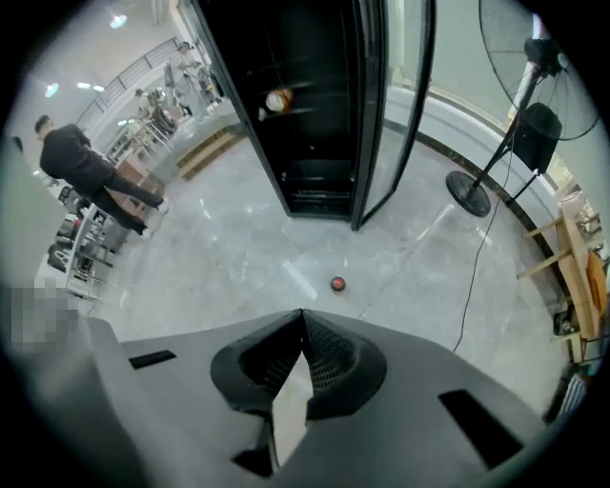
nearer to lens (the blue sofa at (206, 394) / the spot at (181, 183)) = no blue sofa in view
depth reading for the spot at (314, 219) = 0.808 meters
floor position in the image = (238, 256)
